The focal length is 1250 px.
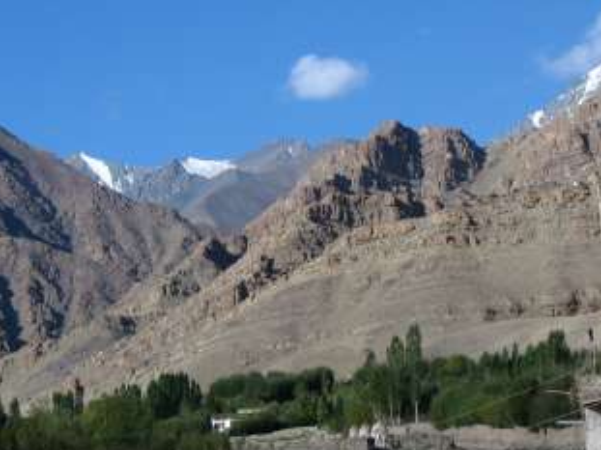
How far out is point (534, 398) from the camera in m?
72.9

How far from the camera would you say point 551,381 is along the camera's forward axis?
7550 centimetres

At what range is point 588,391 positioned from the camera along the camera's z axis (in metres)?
25.5

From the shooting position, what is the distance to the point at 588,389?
26.3 meters

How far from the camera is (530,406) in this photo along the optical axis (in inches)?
2860
